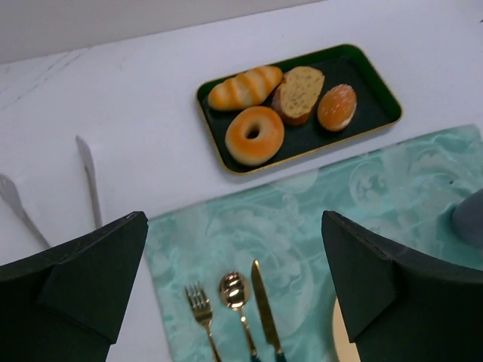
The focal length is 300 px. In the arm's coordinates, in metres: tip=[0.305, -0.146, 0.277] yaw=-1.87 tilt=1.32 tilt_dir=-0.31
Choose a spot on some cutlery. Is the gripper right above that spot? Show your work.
Cutlery: at (263, 317)
Spot straight below the gripper: (235, 280)
Error right in the image ≈ 0.037 m
Error up in the image ≈ -0.044 m
Image right, in the arm's axes = (cos(yaw), sin(yaw)) = (cos(-1.87), sin(-1.87)) = (-0.295, -0.956)
Image up, in the arm's axes = (-sin(yaw), cos(yaw)) = (0.956, -0.295)
Move = error right × image right + error up × image up = 0.037 × (-0.295, -0.956) + (-0.044) × (0.956, -0.295) = (-0.053, -0.022) m
Goal = tip + move = (0.305, -0.146) + (-0.053, -0.022) = (0.252, -0.168) m
Distance to move = √((-0.053)² + (-0.022)²) = 0.057 m
Lined up (within 0.02 m)? 0.057 ≥ 0.02, so no
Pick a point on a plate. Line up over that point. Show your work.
Plate: at (341, 351)
Spot straight below the gripper: (235, 280)
Error right in the image ≈ 0.127 m
Error up in the image ≈ -0.081 m
Image right, in the arm's axes = (cos(yaw), sin(yaw)) = (cos(-1.87), sin(-1.87)) = (-0.295, -0.956)
Image up, in the arm's axes = (-sin(yaw), cos(yaw)) = (0.956, -0.295)
Move = error right × image right + error up × image up = 0.127 × (-0.295, -0.956) + (-0.081) × (0.956, -0.295) = (-0.115, -0.098) m
Goal = tip + move = (0.305, -0.146) + (-0.115, -0.098) = (0.190, -0.244) m
Distance to move = √((-0.115)² + (-0.098)²) = 0.151 m
Lined up to begin with (within 0.02 m)? 0.151 ≥ 0.02, so no
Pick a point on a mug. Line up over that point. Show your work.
Mug: at (469, 219)
Spot straight below the gripper: (235, 280)
Error right in the image ≈ 0.311 m
Error up in the image ≈ 0.073 m
Image right, in the arm's axes = (cos(yaw), sin(yaw)) = (cos(-1.87), sin(-1.87)) = (-0.295, -0.956)
Image up, in the arm's axes = (-sin(yaw), cos(yaw)) = (0.956, -0.295)
Move = error right × image right + error up × image up = 0.311 × (-0.295, -0.956) + 0.073 × (0.956, -0.295) = (-0.022, -0.319) m
Goal = tip + move = (0.305, -0.146) + (-0.022, -0.319) = (0.283, -0.465) m
Distance to move = √((-0.022)² + (-0.319)²) = 0.320 m
Lined up to begin with (within 0.02 m)? 0.320 ≥ 0.02, so no
